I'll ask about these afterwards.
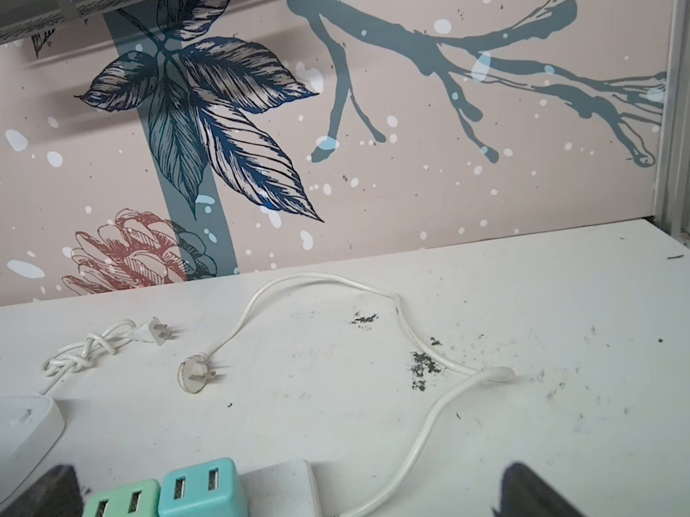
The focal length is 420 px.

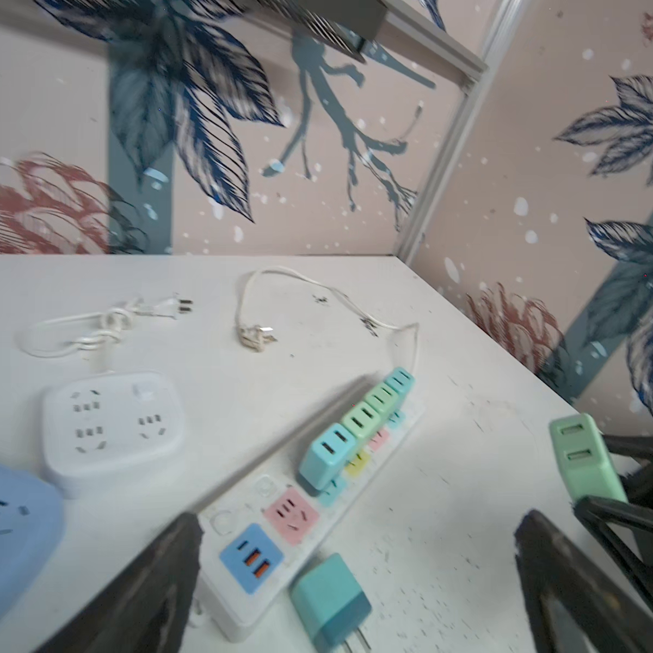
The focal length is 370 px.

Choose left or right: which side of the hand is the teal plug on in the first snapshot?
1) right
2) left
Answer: 2)
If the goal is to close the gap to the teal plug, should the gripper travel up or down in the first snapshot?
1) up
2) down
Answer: 2)
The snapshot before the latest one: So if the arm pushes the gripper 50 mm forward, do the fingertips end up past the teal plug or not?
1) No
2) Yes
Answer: 1)
